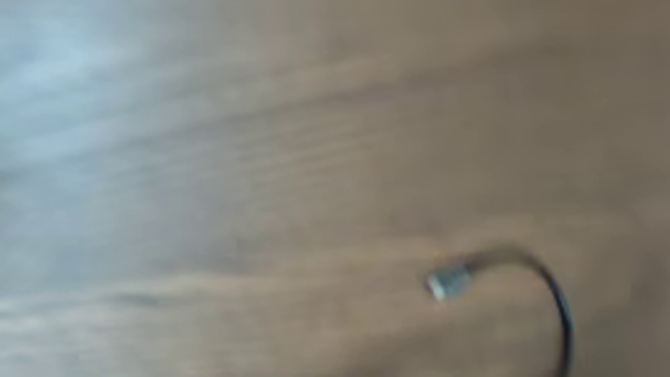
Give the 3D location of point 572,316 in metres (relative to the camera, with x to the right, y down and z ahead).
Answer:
(0.161, 0.088, 0.573)

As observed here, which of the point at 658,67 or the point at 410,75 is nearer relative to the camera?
the point at 410,75

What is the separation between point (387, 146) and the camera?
0.484m

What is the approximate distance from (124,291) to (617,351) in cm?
36.9

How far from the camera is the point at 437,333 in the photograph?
51.1cm

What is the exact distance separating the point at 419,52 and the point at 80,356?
265 millimetres

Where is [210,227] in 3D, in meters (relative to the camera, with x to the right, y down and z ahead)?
(-0.067, 0.021, 0.425)

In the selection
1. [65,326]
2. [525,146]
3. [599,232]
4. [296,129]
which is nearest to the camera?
[65,326]

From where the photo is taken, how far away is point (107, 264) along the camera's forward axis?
396 mm

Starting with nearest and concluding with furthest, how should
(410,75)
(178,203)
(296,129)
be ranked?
(178,203), (296,129), (410,75)

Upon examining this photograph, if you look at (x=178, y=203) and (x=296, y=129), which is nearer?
(x=178, y=203)

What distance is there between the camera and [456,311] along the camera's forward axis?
518mm

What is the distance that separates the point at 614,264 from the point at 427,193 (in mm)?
174

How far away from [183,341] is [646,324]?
1.187 feet

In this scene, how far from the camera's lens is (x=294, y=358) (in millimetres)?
457

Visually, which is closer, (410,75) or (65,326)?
(65,326)

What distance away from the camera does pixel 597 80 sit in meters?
0.575

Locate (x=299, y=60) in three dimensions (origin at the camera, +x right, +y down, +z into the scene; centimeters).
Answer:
(-2.1, -7.2, 45.0)

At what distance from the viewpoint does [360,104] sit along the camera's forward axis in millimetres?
473

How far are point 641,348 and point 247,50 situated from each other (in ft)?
1.229

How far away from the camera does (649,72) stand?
0.603m

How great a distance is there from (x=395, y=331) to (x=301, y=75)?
0.165m

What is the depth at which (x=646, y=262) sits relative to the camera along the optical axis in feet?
2.001
